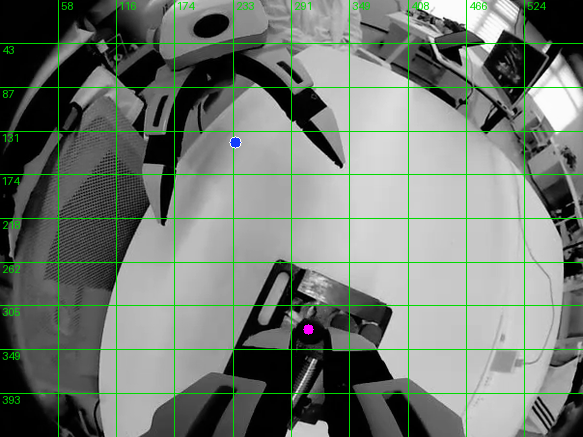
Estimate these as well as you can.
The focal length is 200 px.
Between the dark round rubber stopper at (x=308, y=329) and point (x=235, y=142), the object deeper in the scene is point (x=235, y=142).
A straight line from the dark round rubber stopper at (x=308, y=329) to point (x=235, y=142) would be 9.4 inches long.
